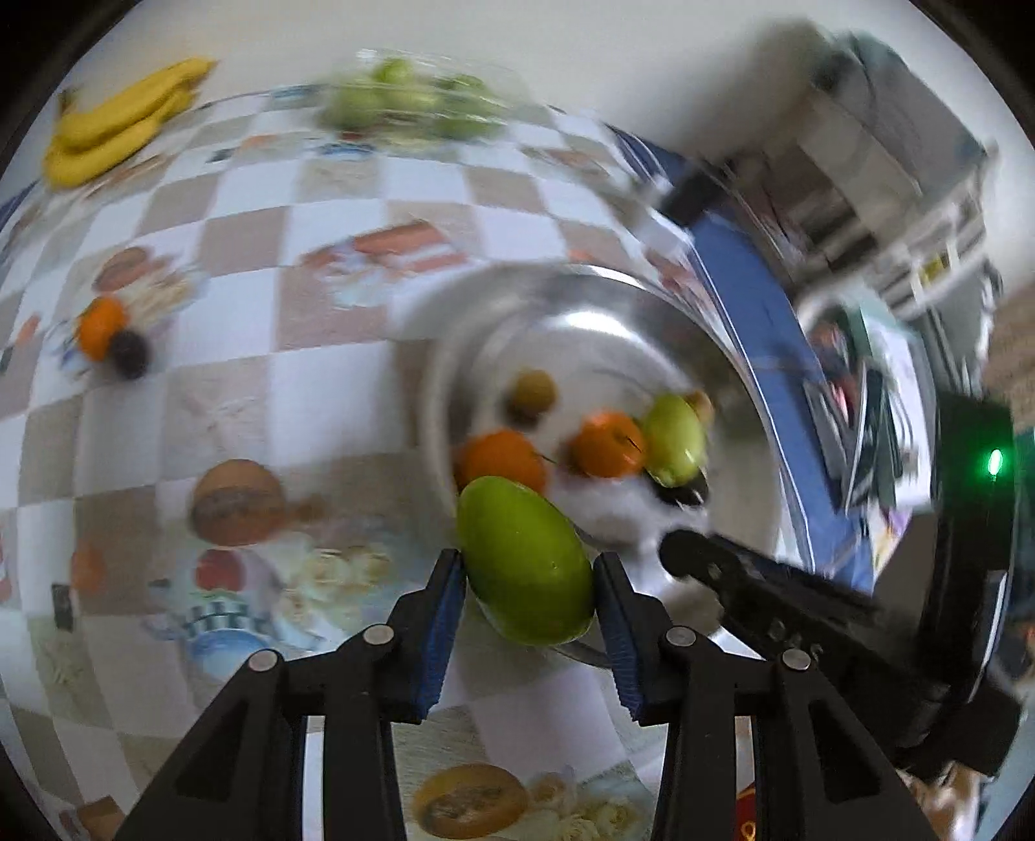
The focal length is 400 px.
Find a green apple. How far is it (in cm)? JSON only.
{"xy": [526, 565], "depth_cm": 10.3}
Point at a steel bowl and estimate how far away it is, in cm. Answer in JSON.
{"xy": [616, 343], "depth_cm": 25.4}
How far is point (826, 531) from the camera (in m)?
0.301
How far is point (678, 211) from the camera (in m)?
0.285
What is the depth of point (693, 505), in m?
0.220
